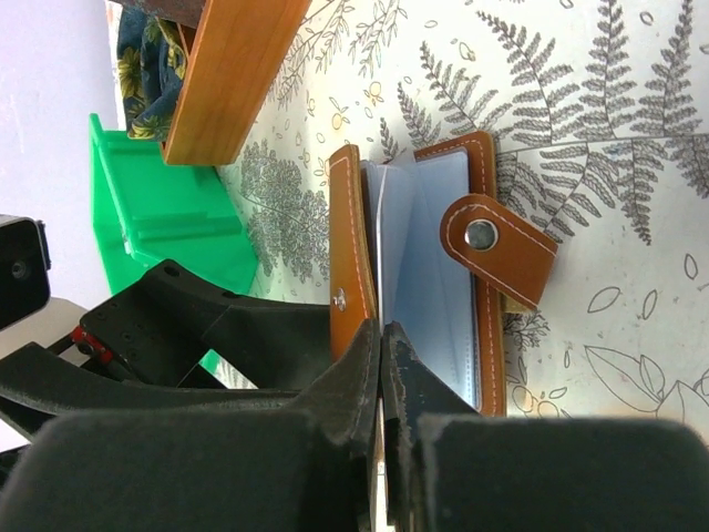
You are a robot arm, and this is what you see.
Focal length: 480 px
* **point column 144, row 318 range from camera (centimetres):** 23.5
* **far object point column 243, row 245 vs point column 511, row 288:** point column 243, row 245
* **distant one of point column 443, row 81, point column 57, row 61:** point column 57, row 61
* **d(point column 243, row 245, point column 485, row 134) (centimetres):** 22.4
